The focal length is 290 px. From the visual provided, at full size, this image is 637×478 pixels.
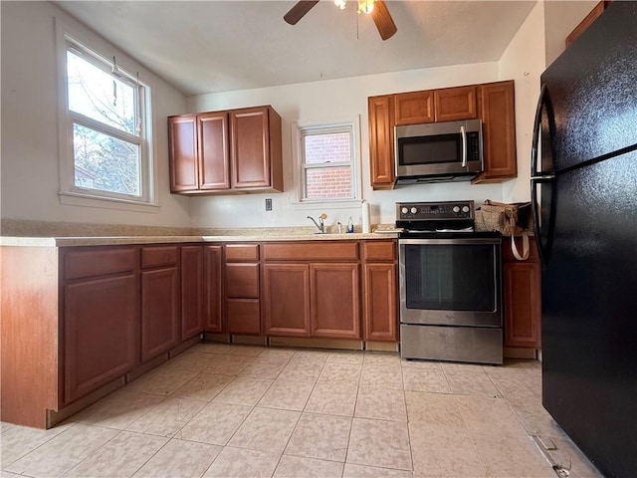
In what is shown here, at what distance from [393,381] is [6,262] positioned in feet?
7.32

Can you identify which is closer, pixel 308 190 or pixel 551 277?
pixel 551 277

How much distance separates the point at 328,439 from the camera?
131 centimetres

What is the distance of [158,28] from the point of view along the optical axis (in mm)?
2156

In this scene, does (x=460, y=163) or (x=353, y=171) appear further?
(x=353, y=171)

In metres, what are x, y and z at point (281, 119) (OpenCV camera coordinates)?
(-0.39, -1.25, 3.05)

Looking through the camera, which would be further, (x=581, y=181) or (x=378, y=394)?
(x=378, y=394)

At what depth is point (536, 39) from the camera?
2004 millimetres

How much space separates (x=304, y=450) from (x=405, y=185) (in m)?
2.30

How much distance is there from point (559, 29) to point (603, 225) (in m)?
1.71

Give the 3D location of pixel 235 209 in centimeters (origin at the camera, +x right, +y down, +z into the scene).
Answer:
(-91, -32, 317)

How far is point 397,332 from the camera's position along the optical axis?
222 cm

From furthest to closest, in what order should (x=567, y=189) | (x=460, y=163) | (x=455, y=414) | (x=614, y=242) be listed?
(x=460, y=163)
(x=455, y=414)
(x=567, y=189)
(x=614, y=242)

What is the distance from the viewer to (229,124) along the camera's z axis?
2795 mm

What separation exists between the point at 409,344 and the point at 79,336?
2040mm

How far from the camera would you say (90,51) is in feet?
7.26

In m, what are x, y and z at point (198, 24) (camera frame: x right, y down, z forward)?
(-0.87, -1.56, 2.11)

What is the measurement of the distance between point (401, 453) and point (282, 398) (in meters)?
0.71

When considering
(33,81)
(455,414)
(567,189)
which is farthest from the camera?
(33,81)

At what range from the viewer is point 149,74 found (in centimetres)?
274

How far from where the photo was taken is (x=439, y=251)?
83.4 inches

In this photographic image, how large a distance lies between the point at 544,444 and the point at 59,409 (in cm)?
224

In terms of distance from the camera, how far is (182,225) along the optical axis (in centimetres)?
317
